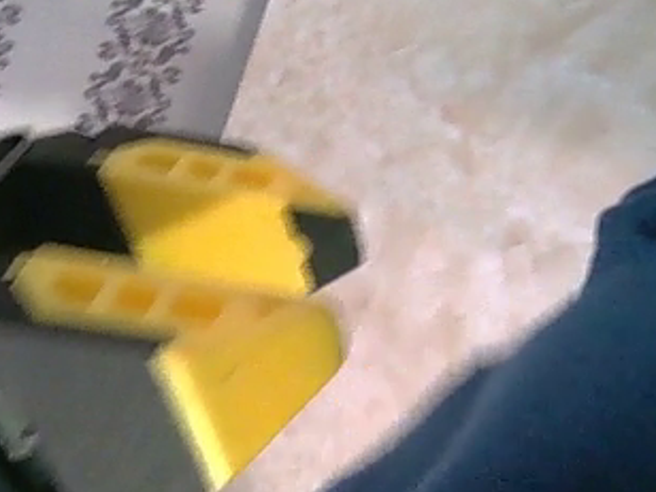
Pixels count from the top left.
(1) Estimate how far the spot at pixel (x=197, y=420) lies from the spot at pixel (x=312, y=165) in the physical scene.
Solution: Approximately 41.6 centimetres.
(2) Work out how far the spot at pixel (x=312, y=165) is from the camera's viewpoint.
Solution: That's 55.8 centimetres.
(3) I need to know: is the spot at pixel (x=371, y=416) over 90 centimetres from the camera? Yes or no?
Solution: no
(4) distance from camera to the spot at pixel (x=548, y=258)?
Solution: 36.4 centimetres, roughly.
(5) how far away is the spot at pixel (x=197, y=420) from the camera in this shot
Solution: I'd say 15.2 centimetres.
